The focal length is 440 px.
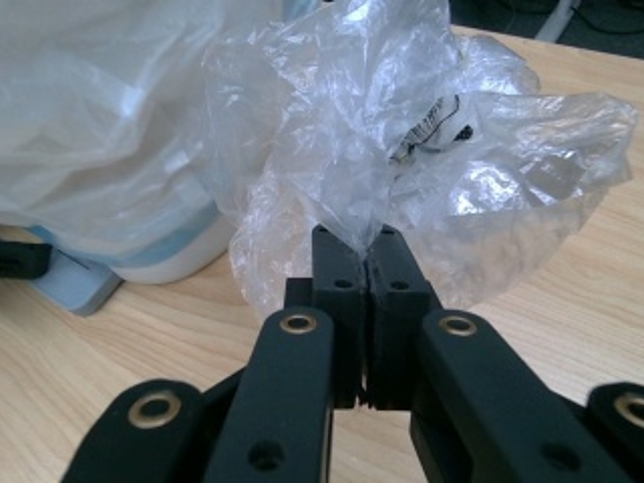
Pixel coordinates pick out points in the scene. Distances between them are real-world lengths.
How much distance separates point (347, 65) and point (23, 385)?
0.827 feet

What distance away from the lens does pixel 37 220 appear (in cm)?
20.1

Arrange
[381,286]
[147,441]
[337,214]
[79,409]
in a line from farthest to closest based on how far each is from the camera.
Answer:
1. [79,409]
2. [337,214]
3. [381,286]
4. [147,441]

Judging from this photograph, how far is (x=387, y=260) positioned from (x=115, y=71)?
0.125 metres

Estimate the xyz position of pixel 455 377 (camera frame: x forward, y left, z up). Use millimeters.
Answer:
(61, -19, -19)

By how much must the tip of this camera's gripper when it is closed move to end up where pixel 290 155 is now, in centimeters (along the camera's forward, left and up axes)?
(1.3, 1.7, 3.1)

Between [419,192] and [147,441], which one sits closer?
[147,441]

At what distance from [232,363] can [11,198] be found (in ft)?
0.437

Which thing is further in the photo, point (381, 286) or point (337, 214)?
point (337, 214)

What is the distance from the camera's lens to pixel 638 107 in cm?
33.6

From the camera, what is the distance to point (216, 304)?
26.6 cm

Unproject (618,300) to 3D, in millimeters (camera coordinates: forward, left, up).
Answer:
(243, -165, -33)

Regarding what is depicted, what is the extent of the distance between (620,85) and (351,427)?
343mm

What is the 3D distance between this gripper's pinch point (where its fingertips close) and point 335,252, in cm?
1.9

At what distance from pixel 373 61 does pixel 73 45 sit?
99 millimetres

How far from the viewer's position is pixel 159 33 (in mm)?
157

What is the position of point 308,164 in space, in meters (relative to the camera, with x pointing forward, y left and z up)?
(0.120, 0.004, 0.021)

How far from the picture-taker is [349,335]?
0.082 m

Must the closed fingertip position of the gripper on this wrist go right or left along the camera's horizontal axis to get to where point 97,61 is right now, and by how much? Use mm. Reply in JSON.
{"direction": "left", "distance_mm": 85}

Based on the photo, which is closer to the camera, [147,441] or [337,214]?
[147,441]

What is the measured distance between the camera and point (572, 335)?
0.234 m

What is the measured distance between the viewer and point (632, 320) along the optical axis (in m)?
0.236

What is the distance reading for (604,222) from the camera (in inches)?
10.86

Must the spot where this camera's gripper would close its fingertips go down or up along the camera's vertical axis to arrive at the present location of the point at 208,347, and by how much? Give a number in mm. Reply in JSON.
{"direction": "down", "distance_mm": 54}

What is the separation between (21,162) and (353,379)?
0.155 m

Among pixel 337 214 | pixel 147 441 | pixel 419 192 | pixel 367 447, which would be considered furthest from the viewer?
pixel 367 447

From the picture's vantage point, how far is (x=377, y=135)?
117 mm
